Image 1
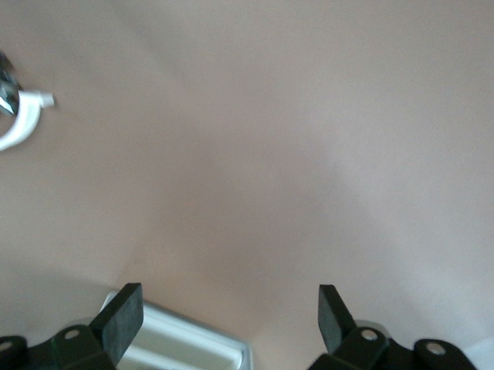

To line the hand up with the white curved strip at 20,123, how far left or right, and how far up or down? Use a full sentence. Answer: Lining up the fingers on the white curved strip at 20,123 means moving them 27.4 cm to the left and 12.4 cm up.
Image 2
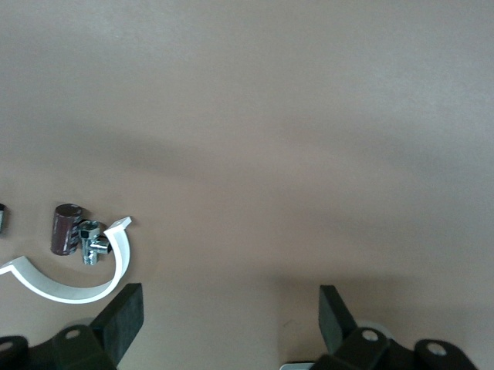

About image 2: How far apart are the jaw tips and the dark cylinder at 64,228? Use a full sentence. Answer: The straight-line distance between the gripper tips and the dark cylinder at 64,228 is 29.2 cm.
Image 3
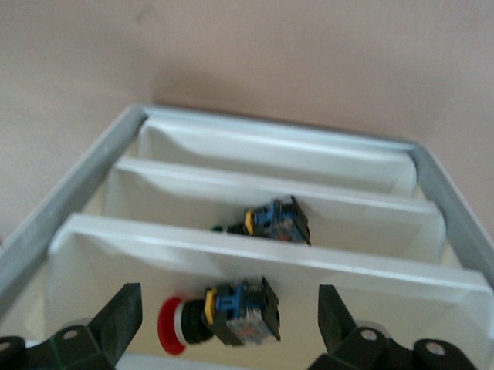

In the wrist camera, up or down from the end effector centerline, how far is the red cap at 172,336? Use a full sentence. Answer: In the wrist camera image, the vertical offset of the red cap at 172,336 from the gripper's pointing line is 4.0 cm down.
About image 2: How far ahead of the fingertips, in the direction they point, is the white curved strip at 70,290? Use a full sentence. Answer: The fingertips would draw even with the white curved strip at 70,290 after a forward move of 24.7 cm.
